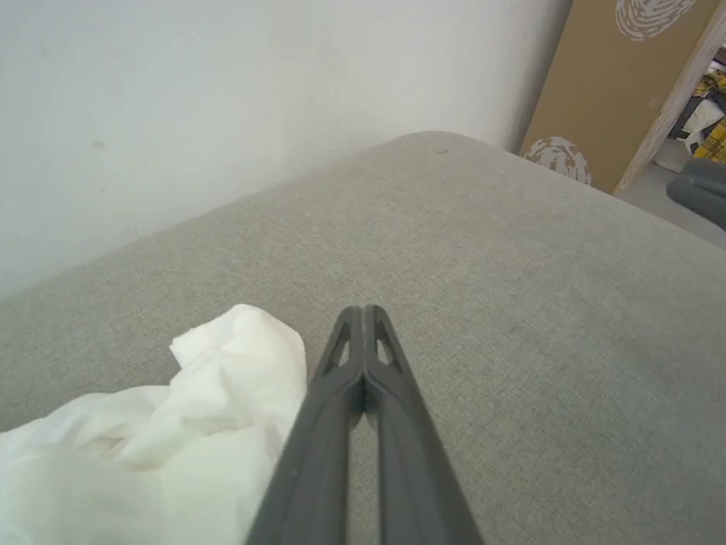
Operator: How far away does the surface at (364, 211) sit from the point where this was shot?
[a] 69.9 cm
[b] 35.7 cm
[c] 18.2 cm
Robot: [b] 35.7 cm
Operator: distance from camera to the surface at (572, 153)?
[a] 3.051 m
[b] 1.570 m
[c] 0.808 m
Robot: [c] 0.808 m
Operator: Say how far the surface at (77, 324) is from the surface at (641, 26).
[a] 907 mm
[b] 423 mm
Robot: [a] 907 mm
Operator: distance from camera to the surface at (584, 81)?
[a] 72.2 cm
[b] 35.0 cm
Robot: [a] 72.2 cm
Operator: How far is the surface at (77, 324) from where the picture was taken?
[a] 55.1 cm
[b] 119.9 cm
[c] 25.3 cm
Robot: [c] 25.3 cm
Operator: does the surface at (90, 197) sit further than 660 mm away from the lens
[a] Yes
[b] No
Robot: [b] No
